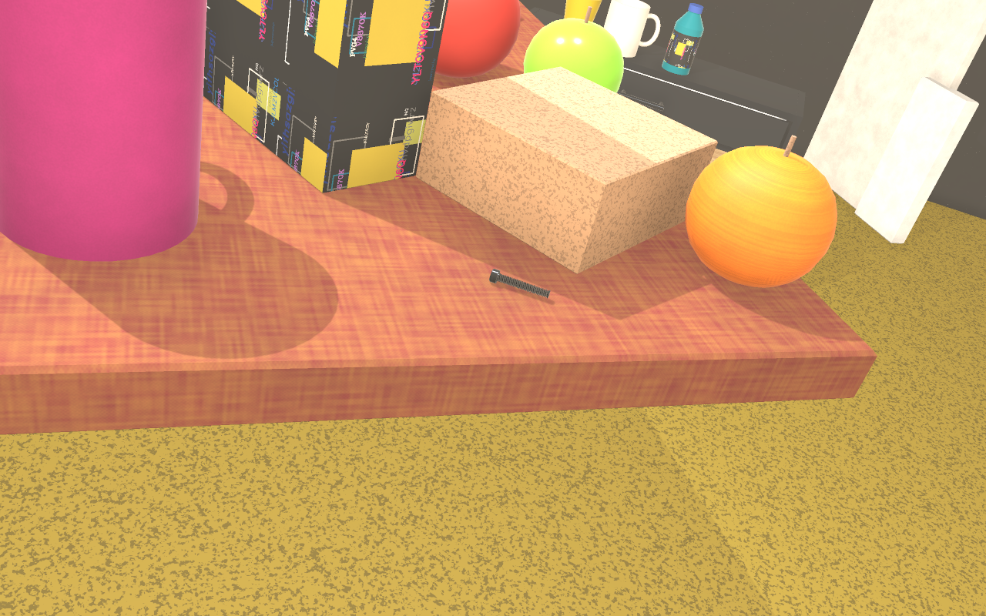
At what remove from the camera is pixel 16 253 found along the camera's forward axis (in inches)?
13.37

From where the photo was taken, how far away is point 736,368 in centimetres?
39.7

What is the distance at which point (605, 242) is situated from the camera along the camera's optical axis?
427 millimetres

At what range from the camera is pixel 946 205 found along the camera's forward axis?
10.689 feet

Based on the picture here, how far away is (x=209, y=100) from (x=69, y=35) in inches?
7.69

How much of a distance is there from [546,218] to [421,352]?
111 mm

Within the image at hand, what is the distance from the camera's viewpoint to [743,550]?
61.46 inches

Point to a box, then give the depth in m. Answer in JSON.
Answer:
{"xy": [561, 162], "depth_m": 0.406}

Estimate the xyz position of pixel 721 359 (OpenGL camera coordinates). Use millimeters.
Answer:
(100, -23, -391)

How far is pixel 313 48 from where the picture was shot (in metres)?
0.407

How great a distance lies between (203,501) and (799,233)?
1196 millimetres

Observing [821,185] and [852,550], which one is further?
[852,550]

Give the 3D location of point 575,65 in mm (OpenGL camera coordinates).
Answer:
(51, 152, -554)

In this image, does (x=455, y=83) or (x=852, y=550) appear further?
(x=852, y=550)

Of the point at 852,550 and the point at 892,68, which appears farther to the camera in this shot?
the point at 892,68

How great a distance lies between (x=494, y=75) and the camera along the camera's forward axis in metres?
0.634

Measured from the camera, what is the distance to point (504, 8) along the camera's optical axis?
0.569 meters

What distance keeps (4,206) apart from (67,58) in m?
0.074
